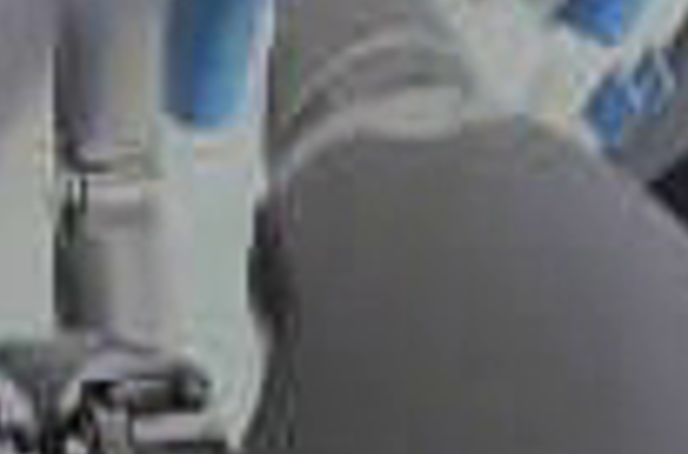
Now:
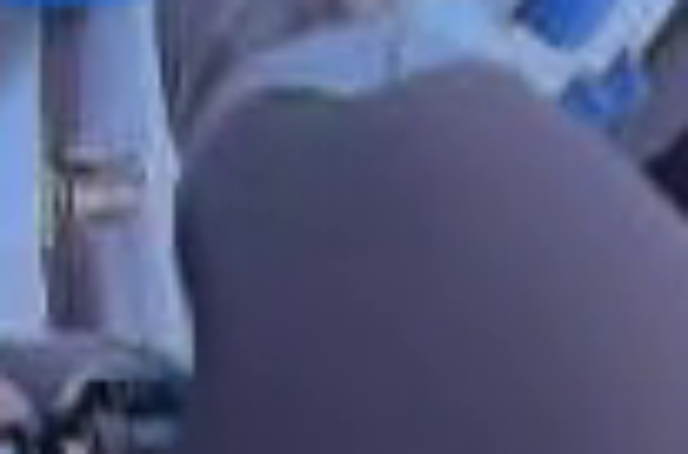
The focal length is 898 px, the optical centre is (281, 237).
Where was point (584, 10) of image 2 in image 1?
[619, 7]
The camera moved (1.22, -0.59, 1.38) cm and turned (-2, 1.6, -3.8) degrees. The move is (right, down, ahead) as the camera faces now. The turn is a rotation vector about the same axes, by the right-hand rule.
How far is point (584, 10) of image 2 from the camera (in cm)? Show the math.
In image 1: (619, 7)
Lens distortion: too large to triangulate
Depth by eye ≈ 20.2 cm
